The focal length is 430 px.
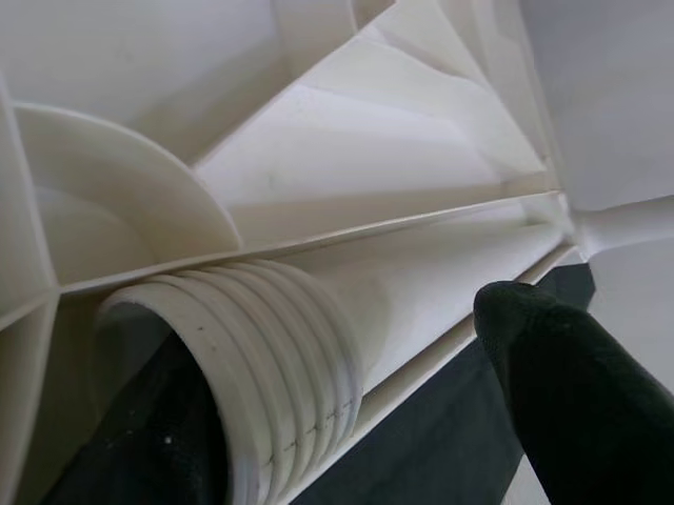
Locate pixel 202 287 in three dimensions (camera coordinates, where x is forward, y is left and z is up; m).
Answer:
(0.070, 0.022, -0.006)

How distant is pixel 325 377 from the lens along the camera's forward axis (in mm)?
74

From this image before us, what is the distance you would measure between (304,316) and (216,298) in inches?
0.60

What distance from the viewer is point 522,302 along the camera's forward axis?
80 millimetres

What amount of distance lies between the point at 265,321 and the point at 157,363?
0.017 metres

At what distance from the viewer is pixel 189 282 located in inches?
2.79

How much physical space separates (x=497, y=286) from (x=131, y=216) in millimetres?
80

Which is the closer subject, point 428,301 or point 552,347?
point 552,347

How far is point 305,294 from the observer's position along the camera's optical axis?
0.078 m

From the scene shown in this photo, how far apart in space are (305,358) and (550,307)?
0.043 metres

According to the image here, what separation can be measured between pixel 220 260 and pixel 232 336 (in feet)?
0.092

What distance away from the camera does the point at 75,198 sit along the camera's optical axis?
0.085 m

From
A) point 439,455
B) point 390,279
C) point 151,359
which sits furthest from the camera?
point 439,455

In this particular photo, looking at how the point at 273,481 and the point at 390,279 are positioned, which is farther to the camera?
the point at 390,279

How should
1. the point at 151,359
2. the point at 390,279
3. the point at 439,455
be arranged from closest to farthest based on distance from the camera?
the point at 151,359, the point at 390,279, the point at 439,455

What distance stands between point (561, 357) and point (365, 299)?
0.048m

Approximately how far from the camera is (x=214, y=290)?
7.0 cm

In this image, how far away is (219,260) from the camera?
90 mm

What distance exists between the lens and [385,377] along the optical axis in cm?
11.0

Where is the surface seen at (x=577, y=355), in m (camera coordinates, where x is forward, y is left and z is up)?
(0.065, -0.036, -0.016)

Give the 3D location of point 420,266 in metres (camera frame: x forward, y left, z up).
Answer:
(0.131, -0.025, -0.005)

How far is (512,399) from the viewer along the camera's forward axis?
0.266 ft

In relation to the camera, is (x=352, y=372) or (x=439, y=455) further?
(x=439, y=455)
